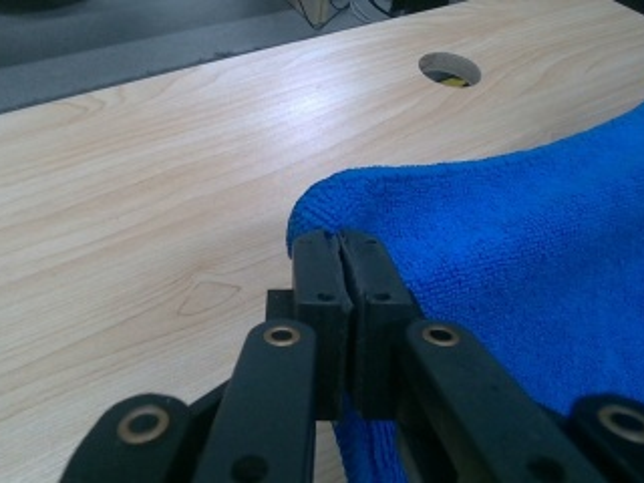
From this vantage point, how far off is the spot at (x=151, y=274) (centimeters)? 20.7
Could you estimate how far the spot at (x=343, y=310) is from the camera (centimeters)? 7.9
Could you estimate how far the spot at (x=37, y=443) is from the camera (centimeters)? 15.7
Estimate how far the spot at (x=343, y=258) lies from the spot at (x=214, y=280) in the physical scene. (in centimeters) 12.2
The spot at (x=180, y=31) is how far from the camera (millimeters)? 1425
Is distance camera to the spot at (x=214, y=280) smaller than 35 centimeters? Yes.
